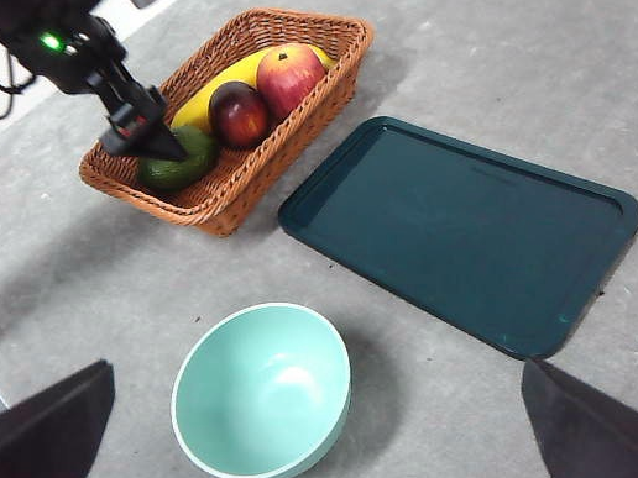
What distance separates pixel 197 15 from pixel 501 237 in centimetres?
59.9

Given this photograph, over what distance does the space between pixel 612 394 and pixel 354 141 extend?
31.6cm

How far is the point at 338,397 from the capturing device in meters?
0.370

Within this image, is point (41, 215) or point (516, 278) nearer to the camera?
point (516, 278)

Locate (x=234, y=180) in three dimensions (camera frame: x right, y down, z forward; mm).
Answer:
(-72, -50, 474)

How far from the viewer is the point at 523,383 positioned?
0.123 metres

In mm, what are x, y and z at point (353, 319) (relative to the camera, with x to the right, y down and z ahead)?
(26, 63, 432)

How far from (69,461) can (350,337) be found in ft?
1.074

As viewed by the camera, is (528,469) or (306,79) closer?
(528,469)

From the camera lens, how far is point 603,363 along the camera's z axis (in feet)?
1.181

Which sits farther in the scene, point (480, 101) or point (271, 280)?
point (480, 101)

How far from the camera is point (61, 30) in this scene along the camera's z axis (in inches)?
16.38

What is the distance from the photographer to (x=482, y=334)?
1.272 feet

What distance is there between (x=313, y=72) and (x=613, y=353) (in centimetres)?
35.5

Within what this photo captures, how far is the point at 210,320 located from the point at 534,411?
37.9cm

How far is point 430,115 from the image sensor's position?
0.551 metres

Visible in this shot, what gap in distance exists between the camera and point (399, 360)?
400 millimetres

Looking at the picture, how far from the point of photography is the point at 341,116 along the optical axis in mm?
587

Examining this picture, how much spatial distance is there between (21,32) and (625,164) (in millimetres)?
470

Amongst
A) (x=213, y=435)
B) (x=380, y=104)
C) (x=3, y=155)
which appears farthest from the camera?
(x=3, y=155)

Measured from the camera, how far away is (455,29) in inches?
24.69

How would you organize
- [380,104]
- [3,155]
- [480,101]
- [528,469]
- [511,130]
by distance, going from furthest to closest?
[3,155] > [380,104] > [480,101] > [511,130] > [528,469]

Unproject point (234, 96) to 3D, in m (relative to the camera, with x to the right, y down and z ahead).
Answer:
(-0.082, -0.138, 0.540)
